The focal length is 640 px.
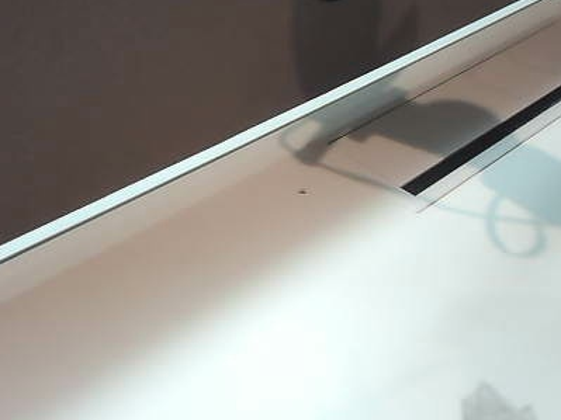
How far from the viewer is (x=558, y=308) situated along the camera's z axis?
1.279 ft

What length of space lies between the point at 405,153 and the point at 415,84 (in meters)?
0.116

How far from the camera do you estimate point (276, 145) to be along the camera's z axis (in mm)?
528

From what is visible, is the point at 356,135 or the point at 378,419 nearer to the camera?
the point at 378,419

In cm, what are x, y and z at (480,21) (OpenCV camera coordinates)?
(21.2, -20.0, 67.3)

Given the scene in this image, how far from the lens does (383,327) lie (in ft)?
1.245

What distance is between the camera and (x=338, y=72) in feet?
1.790

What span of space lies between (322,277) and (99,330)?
0.141 meters

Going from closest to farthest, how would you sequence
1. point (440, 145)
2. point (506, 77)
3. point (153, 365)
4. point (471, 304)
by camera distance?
1. point (153, 365)
2. point (471, 304)
3. point (440, 145)
4. point (506, 77)

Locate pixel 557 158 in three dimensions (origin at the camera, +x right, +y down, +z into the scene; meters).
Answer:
(0.223, -0.042, 0.510)

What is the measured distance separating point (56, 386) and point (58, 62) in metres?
0.181

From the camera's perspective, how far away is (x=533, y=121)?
1.806 ft

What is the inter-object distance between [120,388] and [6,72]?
0.599 ft

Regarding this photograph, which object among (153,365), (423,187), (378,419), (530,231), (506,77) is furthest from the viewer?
(506,77)

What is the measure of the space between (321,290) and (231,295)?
5.7 cm

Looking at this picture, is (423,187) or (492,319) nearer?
(492,319)

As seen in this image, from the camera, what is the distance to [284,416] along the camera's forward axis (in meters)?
0.337

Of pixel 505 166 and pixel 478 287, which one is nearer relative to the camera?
pixel 478 287

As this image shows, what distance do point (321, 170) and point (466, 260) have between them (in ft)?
0.447

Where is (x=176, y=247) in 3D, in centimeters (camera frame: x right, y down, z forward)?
(-7.1, 2.6, 43.5)

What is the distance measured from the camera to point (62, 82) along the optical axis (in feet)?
1.232

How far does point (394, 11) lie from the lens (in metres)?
0.555

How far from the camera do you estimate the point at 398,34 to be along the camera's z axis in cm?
57.7
